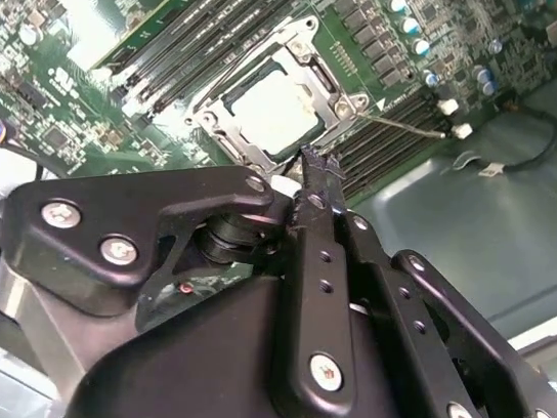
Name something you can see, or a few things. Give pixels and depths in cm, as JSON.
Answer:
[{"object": "chip", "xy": [273, 112], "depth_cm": 24.5}]

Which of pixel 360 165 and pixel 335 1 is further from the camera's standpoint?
pixel 360 165

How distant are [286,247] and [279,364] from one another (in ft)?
0.12

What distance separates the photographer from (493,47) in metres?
0.23

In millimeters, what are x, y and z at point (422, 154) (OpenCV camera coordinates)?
(97, -37, 271)

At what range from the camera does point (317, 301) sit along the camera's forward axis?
0.08m

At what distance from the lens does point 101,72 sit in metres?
0.22

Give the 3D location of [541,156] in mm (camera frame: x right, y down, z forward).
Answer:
(141, -28, 213)

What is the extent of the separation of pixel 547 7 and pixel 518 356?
0.21 metres

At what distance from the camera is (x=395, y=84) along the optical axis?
0.25 m

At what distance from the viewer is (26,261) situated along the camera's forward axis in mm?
66

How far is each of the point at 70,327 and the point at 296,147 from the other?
0.684 ft

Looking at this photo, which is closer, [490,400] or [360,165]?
[490,400]

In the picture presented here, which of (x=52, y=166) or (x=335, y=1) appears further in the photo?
(x=52, y=166)

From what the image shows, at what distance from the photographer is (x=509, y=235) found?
0.20m

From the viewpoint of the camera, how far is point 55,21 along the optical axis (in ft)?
0.73

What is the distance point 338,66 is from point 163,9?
103 millimetres

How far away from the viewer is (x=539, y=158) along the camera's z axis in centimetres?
21.4
